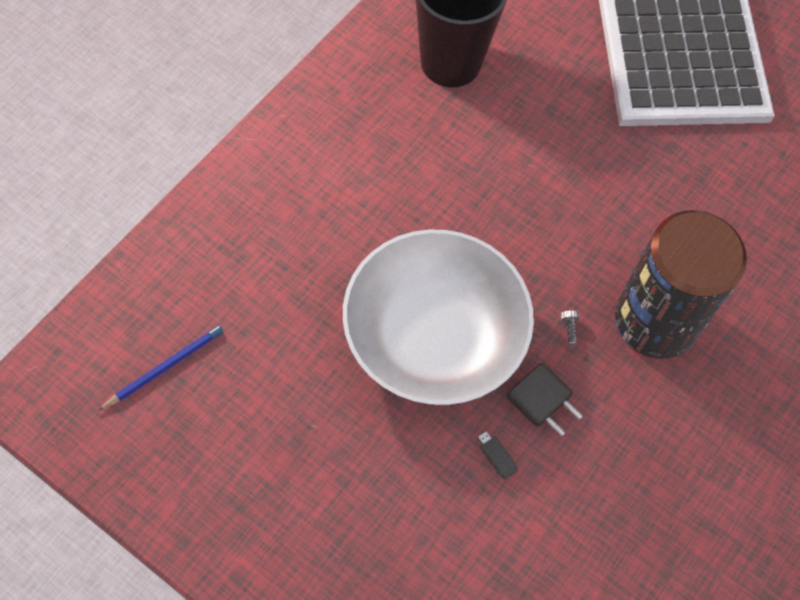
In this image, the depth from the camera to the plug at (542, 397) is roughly 84.5 cm.
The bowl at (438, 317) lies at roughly 87.9 cm from the camera.
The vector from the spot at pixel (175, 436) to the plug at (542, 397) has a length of 27.0 cm.
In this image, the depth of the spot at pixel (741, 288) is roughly 90.6 cm.
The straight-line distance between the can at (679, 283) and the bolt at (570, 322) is 12.4 cm.
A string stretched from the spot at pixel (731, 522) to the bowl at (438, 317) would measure 26.1 cm.
